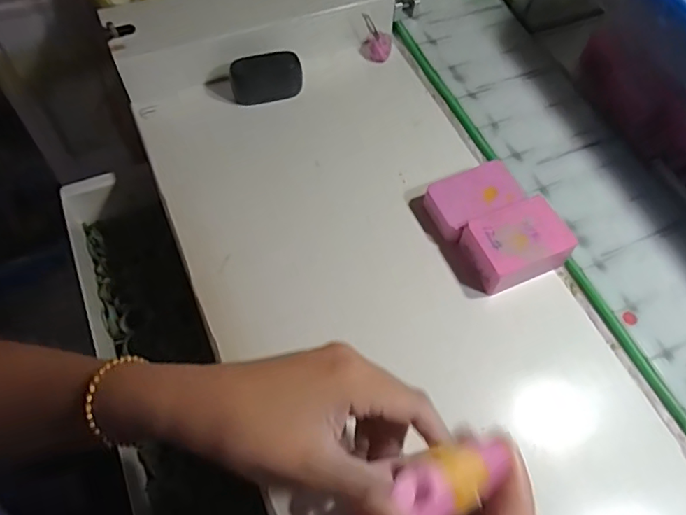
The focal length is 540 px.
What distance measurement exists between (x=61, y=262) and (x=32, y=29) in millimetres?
571

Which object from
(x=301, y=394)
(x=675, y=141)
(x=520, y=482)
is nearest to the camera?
(x=520, y=482)

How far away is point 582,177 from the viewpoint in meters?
0.45

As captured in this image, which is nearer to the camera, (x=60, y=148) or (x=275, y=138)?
(x=275, y=138)

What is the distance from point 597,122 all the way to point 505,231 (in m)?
0.18

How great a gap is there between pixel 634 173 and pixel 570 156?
60 mm

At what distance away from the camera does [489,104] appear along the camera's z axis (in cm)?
48.3

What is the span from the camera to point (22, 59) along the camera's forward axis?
2.255ft

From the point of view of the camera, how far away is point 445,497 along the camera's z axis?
16.5cm

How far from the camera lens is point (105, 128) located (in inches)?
28.61

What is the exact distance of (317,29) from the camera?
1.623 ft

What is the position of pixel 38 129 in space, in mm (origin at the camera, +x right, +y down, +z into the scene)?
(-421, -177, 770)

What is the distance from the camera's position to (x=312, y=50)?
508 mm

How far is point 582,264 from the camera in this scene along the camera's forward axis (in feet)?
1.30

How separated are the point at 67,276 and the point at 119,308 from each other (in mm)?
739

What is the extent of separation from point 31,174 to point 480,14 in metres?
1.16

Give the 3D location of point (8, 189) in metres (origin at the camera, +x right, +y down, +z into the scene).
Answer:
(-0.781, -0.158, 1.303)

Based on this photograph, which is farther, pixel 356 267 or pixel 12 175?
pixel 12 175

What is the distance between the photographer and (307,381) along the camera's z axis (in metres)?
0.26

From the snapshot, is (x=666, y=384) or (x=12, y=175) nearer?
(x=666, y=384)

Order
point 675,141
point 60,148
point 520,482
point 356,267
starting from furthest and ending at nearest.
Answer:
point 60,148
point 356,267
point 675,141
point 520,482

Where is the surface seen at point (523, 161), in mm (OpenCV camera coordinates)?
(152, -80, 450)

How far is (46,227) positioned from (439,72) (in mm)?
1052
